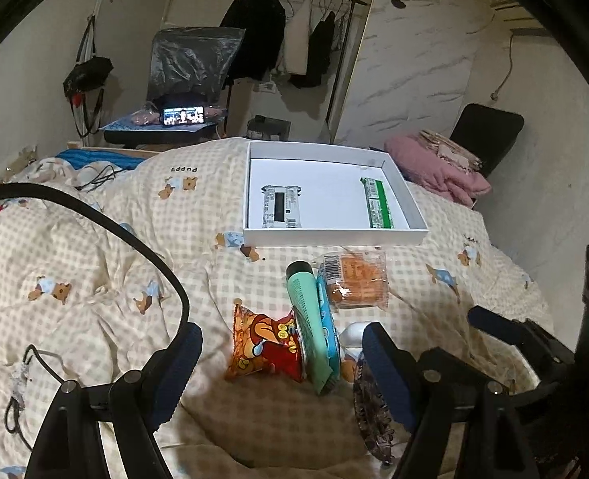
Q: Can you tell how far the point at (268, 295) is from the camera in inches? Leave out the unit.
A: 10.6
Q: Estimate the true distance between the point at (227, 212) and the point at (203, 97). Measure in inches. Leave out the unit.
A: 30.8
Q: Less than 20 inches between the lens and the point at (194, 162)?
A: yes
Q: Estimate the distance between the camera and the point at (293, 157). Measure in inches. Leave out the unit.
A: 16.8
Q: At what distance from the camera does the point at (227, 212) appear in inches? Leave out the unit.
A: 13.8
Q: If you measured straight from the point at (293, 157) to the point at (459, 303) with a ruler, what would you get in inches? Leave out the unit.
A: 14.2
